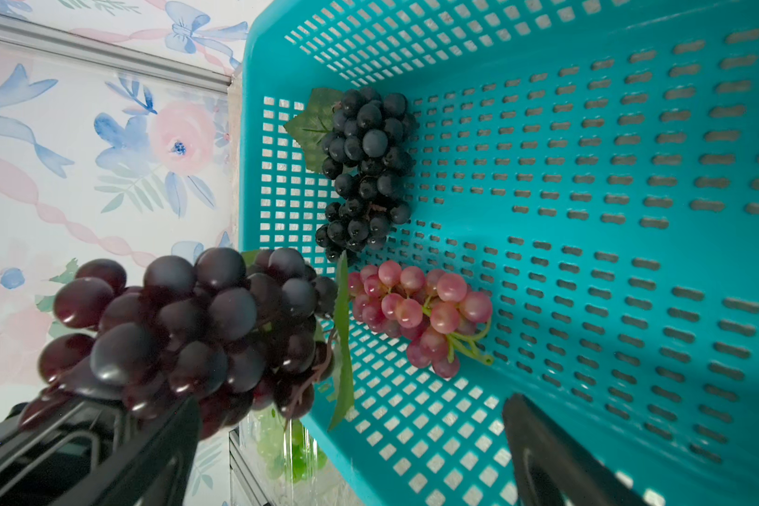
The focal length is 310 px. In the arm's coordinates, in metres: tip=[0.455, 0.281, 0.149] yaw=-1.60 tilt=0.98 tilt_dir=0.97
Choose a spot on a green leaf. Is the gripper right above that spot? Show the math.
Green leaf: pixel (315, 122)
Spot straight below the gripper: (548, 330)
Offset right in the image ≈ -0.177 m
Offset up in the image ≈ 0.145 m
Image right, in the arm's axes = (cos(yaw), sin(yaw)) = (cos(-1.60), sin(-1.60)) = (-0.029, -1.000)
Image up, in the arm's axes = (-sin(yaw), cos(yaw)) = (1.000, -0.029)
Move = offset right · image right + offset up · image up = -0.177 · (-0.029, -1.000) + 0.145 · (1.000, -0.029) = (0.150, 0.173) m
Goal = tip + move = (0.455, 0.281) + (0.150, 0.173) = (0.605, 0.454) m
Distance to move = √(0.150² + 0.173²) = 0.229 m
Lined up (within 0.02 m)? 0.229 ≥ 0.02, so no
